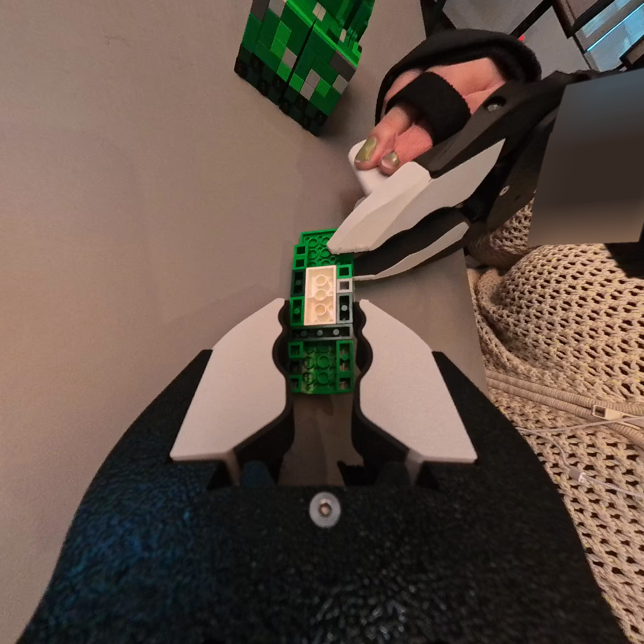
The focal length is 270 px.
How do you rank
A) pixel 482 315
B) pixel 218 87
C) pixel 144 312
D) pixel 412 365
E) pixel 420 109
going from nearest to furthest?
1. pixel 412 365
2. pixel 144 312
3. pixel 420 109
4. pixel 218 87
5. pixel 482 315

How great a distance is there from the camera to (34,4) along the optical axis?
0.124 meters

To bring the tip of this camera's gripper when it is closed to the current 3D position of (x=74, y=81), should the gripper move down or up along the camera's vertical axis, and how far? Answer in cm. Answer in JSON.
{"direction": "up", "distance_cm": 10.2}

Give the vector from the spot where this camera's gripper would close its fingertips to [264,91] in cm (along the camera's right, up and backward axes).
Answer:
(-4.1, 15.1, -4.3)

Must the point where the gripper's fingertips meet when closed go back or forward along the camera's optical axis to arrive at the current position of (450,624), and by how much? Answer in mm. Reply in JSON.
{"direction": "back", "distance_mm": 106}

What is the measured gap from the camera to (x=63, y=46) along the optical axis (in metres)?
0.126

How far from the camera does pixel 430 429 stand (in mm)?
68

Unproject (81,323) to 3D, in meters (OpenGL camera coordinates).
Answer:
(-0.091, -0.001, -0.102)

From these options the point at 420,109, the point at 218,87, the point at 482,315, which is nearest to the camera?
the point at 420,109

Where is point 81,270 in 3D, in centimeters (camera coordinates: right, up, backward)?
(-9.5, 2.0, -10.6)

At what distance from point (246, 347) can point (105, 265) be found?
0.072 m

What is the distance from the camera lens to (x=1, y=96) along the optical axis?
0.108 metres

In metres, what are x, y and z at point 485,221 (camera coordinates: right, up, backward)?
(0.105, 0.064, -0.174)

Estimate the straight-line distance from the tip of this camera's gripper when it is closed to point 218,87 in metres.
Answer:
0.155

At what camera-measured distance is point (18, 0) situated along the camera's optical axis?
4.77 inches

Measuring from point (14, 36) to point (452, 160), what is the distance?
0.645ft

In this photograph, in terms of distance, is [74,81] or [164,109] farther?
[164,109]

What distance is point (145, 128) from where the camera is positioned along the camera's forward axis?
0.137 meters

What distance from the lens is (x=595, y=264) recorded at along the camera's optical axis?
0.783 feet

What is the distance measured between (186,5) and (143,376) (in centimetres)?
23.5

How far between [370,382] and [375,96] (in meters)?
0.318

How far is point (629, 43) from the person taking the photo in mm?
3281

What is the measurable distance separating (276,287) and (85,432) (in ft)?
0.328

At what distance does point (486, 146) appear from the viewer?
0.399 feet

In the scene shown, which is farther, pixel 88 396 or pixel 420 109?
pixel 420 109

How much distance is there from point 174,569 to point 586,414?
284mm

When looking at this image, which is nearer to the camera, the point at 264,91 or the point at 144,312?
the point at 144,312
